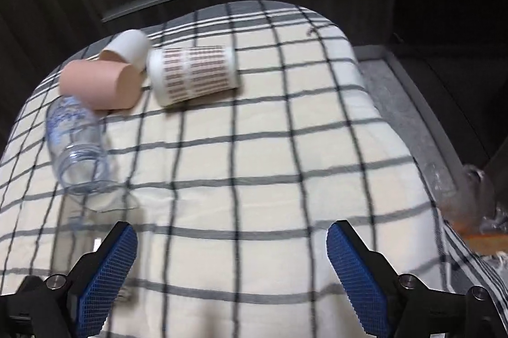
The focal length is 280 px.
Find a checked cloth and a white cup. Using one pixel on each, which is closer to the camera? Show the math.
Checked cloth: at (236, 324), depth ≈ 17.5 cm
White cup: at (181, 72), depth ≈ 28.4 cm
Compare the depths: 17.5 < 28.4
Answer: checked cloth
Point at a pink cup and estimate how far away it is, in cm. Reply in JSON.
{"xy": [103, 84], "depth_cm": 30.7}
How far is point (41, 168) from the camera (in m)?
0.32
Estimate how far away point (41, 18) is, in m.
0.73
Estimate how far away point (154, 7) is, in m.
0.78
